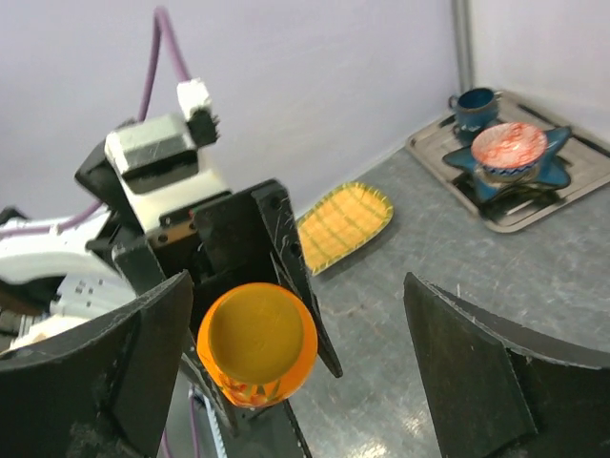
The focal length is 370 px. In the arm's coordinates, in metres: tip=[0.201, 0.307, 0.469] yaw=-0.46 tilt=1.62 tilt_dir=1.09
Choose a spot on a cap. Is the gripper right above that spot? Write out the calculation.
Cap: pixel (255, 330)
Spot straight below the gripper: below the picture
Offset right in the picture ≈ -0.024 m
Offset up in the picture ≈ -0.010 m (measured in the arm's xy plane; from this camera angle, the point appears above the landing spot)
Picture right, in the arm's axes = (cos(yaw), sin(yaw)) = (cos(-0.46), sin(-0.46)) = (0.896, -0.444)
Picture up, in the arm's axes = (-sin(yaw), cos(yaw)) = (0.444, 0.896)
Move = offset right · picture right + offset up · picture up = -0.024 · (0.896, -0.444) + (-0.010) · (0.444, 0.896) = (-0.026, 0.002) m
New position = tip + move = (0.201, 0.307) + (-0.026, 0.002) = (0.175, 0.309) m
Distance to move = √((-0.026)² + 0.002²) = 0.026 m
Lined up (within 0.02 m)? 0.026 ≥ 0.02, so no
